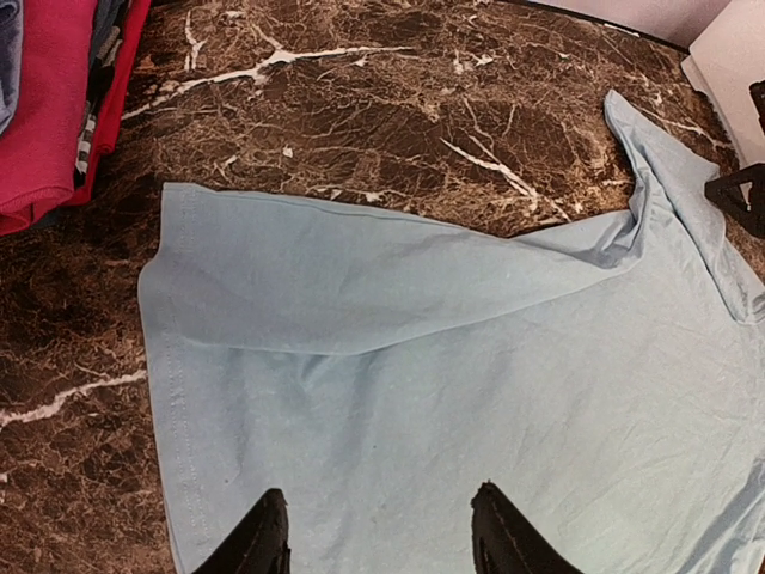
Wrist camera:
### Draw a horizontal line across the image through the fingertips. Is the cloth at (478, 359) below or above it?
above

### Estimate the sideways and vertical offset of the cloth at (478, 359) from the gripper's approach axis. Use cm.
right by 5.9 centimeters; down by 4.6 centimeters

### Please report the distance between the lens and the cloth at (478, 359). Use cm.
23.3 centimeters

